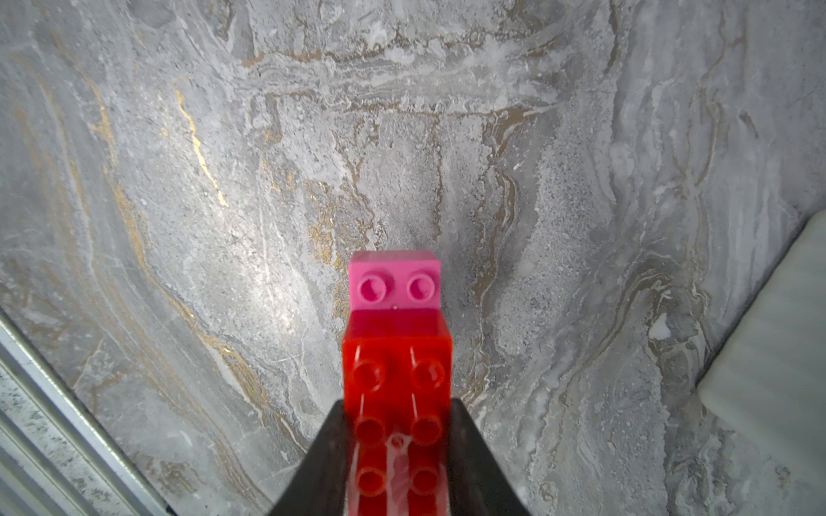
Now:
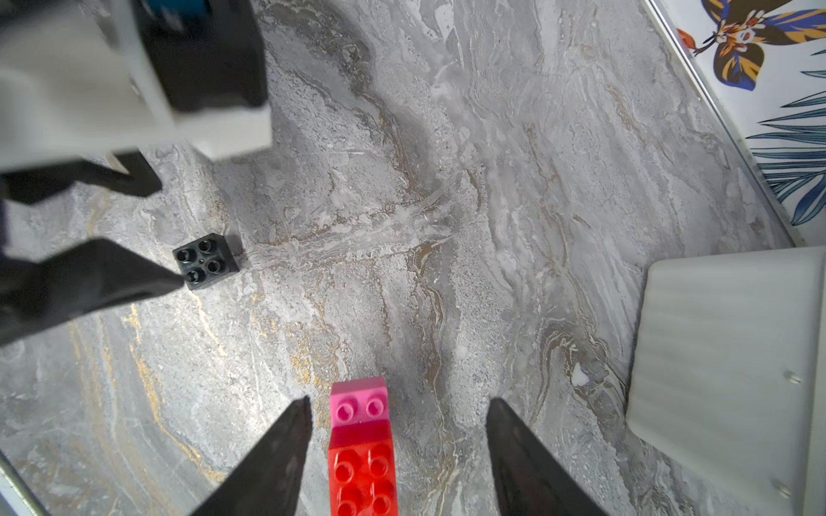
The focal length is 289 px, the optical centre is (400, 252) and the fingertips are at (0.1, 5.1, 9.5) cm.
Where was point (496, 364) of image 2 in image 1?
[564, 292]
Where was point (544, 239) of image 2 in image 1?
[685, 140]
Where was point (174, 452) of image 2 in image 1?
[163, 306]
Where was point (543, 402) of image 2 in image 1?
[606, 347]
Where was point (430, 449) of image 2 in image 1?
[460, 368]
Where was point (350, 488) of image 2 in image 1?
[377, 400]
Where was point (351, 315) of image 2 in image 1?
[394, 189]
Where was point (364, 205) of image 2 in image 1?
[440, 24]
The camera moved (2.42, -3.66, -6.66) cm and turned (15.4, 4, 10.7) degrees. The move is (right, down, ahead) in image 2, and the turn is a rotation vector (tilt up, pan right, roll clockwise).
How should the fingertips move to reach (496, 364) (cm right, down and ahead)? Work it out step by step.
In image 1: (564, 292)
Lens distortion: small
Without the rotation = (564, 292) rotated by (-15.4, -4, -10.7) degrees = (559, 341)
Disparity in x = 559 − 496 = 63 px
Pixels from centre = 559 − 400 = 159 px
Depth = (focal length × move right − pixels from centre × move ahead) ÷ disparity = (289 × 2.42 − 159 × (-6.66)) ÷ 63 = (699.38 − (-1058.94)) ÷ 63 = 1758.32 ÷ 63 = 27.9 cm
Right of the camera ≈ 9.3 cm
Down from the camera ≈ 10.1 cm
Offset = (right, down, depth) − fingertips = (9.3, 10.1, 27.9) − (0.1, 5.1, 9.5) = (9.2, 5.0, 18.4) cm
Between the fingers? no
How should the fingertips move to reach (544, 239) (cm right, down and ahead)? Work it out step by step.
In image 1: (685, 140)
Lens distortion: small
Without the rotation = (685, 140) rotated by (-15.4, -4, -10.7) degrees = (613, 185)
Disparity in x = 613 − 544 = 69 px
Pixels from centre = 613 − 400 = 213 px
Depth = (focal length × move right − pixels from centre × move ahead) ÷ disparity = (289 × 2.42 − 213 × (-6.66)) ÷ 69 = (699.38 − (-1418.58)) ÷ 69 = 2117.96 ÷ 69 = 30.7 cm
Right of the camera = (x − centre x) × depth ÷ focal length = (544 − 400) × 30.7 ÷ 289 = 15.3 cm
Down from the camera = (y − centre y) × depth ÷ focal length = (239 − 252) × 30.7 ÷ 289 = -1.4 cm
Offset = (right, down, depth) − fingertips = (15.3, -1.4, 30.7) − (0.1, 5.1, 9.5) = (15.2, -6.5, 21.2) cm
Between the fingers? no
